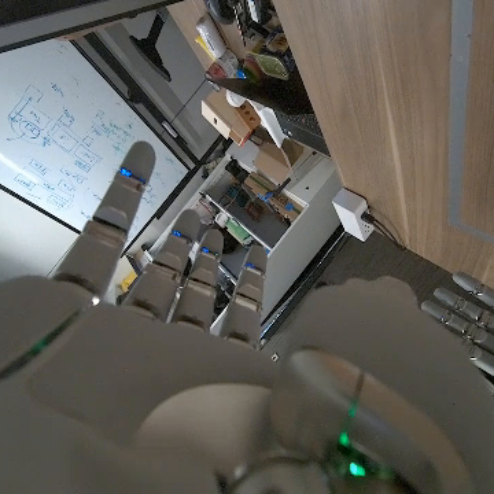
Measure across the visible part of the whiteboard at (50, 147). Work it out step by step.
Physical size ≈ 75.2 cm
Edge pixels: (21, 198), (95, 69)
Size in the image = √((95 − 21)² + (198 − 69)²) = 149 px
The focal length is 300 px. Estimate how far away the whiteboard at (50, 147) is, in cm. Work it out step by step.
Distance = focal length × physical size / size in the image = 300 × 75.2 / 149 = 151.4 cm
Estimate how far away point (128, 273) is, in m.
2.563
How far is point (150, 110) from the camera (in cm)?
186.8
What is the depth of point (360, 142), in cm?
56.9
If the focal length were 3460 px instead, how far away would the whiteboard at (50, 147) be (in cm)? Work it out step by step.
Distance = focal length × physical size / size in the image = 3460 × 75.2 / 149 = 1746.3 cm
